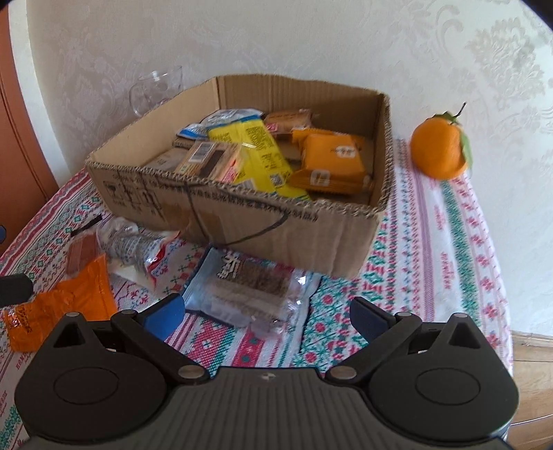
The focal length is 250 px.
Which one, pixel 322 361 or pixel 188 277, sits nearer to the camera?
pixel 322 361

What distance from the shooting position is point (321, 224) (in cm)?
13.7

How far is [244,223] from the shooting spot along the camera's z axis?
0.16 metres

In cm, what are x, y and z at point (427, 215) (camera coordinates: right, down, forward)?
(16.1, -2.2, 22.3)

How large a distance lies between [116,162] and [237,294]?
7.33 inches

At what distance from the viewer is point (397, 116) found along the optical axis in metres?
0.32

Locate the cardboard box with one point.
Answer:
(242, 222)

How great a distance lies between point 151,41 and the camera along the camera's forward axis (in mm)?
337

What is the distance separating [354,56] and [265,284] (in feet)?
1.08

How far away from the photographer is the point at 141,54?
1.182 feet

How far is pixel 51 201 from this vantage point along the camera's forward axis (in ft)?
0.87

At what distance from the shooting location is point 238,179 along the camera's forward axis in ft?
0.70

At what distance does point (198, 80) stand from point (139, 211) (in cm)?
30.7

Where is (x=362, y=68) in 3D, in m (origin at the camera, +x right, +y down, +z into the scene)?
(0.134, -0.236, 0.287)

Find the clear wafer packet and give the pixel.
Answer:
(249, 287)

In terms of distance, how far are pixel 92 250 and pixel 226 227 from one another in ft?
0.45

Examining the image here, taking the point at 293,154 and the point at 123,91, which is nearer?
the point at 293,154

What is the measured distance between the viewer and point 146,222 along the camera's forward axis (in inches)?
8.16

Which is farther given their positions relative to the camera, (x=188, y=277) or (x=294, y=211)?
(x=188, y=277)
